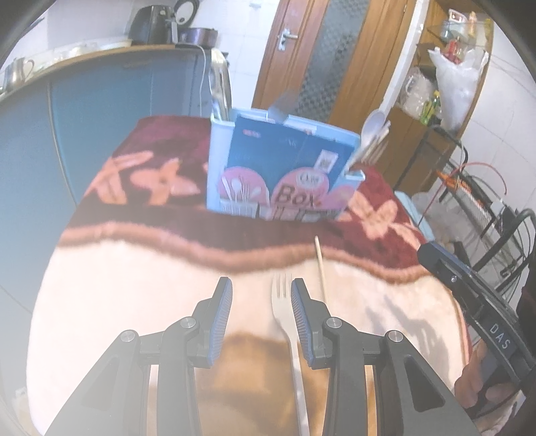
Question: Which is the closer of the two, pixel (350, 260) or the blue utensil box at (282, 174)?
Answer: Looking at pixel (350, 260) and the blue utensil box at (282, 174), what sits nearer the lens is the blue utensil box at (282, 174).

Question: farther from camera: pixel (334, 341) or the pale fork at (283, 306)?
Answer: Checking pixel (334, 341) against the pale fork at (283, 306), the farther from the camera turns out to be the pale fork at (283, 306).

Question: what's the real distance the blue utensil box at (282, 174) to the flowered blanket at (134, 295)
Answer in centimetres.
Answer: A string stretched from the blue utensil box at (282, 174) to the flowered blanket at (134, 295) would measure 17.8 cm.

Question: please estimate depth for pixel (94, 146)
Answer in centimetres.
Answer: The camera sees pixel (94, 146) at a depth of 46.1 cm.

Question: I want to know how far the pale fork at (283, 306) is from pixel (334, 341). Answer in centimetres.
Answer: The segment joining the pale fork at (283, 306) and pixel (334, 341) has a length of 11.1 cm.

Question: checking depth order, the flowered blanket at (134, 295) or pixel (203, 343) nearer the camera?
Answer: Between the flowered blanket at (134, 295) and pixel (203, 343), the lens is nearest to pixel (203, 343).

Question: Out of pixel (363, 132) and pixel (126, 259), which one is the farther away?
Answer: As for pixel (363, 132) and pixel (126, 259), the farther away is pixel (363, 132).

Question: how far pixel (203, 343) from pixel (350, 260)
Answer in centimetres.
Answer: The distance of pixel (203, 343) from pixel (350, 260) is about 20.6 cm.

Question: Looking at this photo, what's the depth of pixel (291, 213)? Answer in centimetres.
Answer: The range from the camera to pixel (291, 213) is 24.5 cm.

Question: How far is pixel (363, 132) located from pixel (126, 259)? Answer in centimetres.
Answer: Pixel (363, 132) and pixel (126, 259) are 30.6 cm apart.

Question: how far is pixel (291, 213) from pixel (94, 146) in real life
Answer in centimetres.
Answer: Measured point to point, pixel (94, 146) and pixel (291, 213) are 66.6 cm apart.

